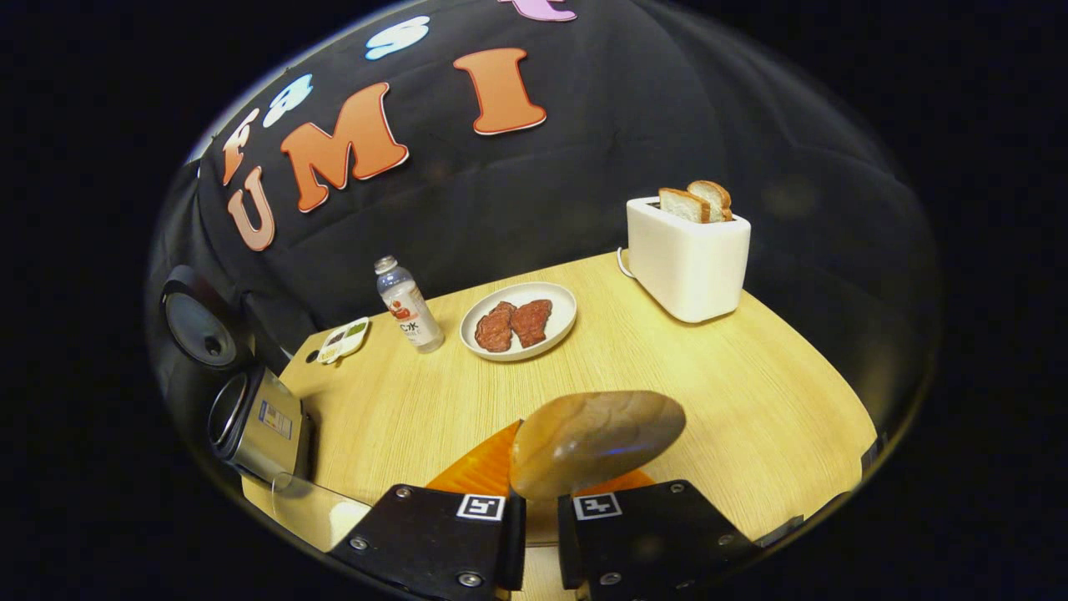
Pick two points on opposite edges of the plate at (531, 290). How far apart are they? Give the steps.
True span: about 19.8 cm
Edge pixels: (461, 338), (575, 305)
Apparent span = sqrt((575 - 461)^2 + (338 - 305)^2) = 119 px
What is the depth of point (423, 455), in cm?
25.3
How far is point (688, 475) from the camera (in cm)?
16.2
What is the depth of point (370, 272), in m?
0.604
